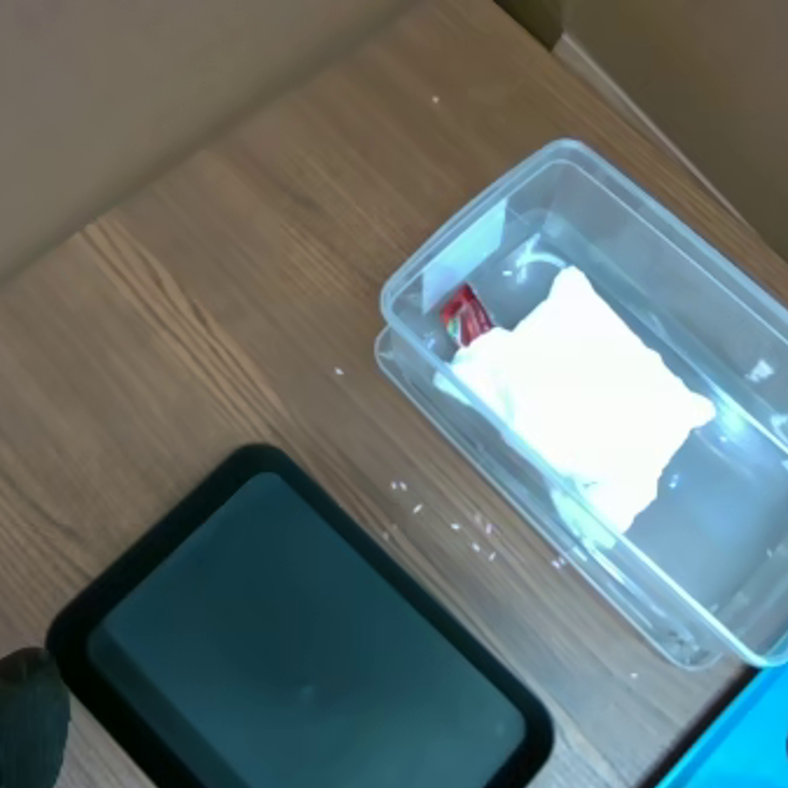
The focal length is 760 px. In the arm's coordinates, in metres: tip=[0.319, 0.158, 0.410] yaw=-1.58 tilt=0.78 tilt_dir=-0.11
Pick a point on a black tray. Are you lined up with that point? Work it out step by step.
Black tray: pixel (286, 681)
Where the gripper would land, going straight down: (363, 678)
Offset right in the image ≈ -0.049 m
Offset up in the image ≈ -0.002 m
Image right, in the arm's axes = (cos(yaw), sin(yaw)) = (cos(-1.58), sin(-1.58)) = (-0.009, -1.000)
Image up, in the arm's axes = (-sin(yaw), cos(yaw)) = (1.000, -0.009)
Move = offset right * image right + offset up * image up = -0.049 * (-0.009, -1.000) + (-0.002) * (1.000, -0.009) = (-0.002, 0.049) m
Target = tip + move = (0.319, 0.158) + (-0.002, 0.049) = (0.317, 0.207) m
Distance to move = sqrt((-0.002)^2 + 0.049^2) = 0.049 m
Lined up (within 0.02 m)? 0.049 >= 0.02, so no
